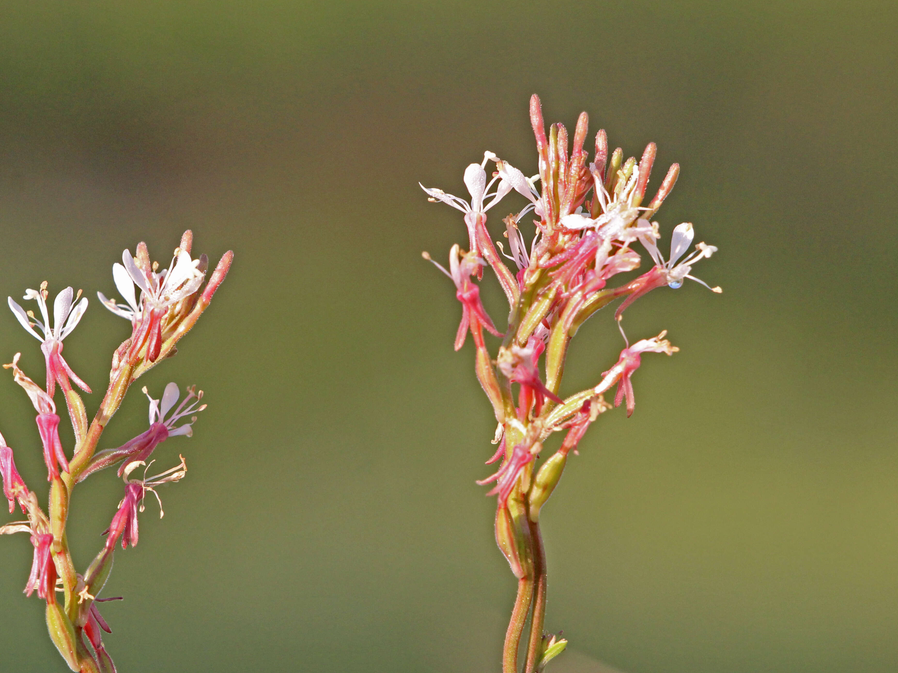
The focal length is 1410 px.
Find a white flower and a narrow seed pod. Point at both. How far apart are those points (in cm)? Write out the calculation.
White flower: pixel (152, 286), depth ≈ 15.5 cm
Narrow seed pod: pixel (61, 633), depth ≈ 14.4 cm
Offset across the image ≈ 3.7 cm
Depth offset = 15.5 − 14.4 = 1.1 cm
Straight-line distance = √(offset across the image² + depth offset²) = √(3.7² + 1.1²) = 3.9 cm
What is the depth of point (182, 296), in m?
0.153
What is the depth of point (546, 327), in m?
0.150
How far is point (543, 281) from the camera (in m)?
0.147
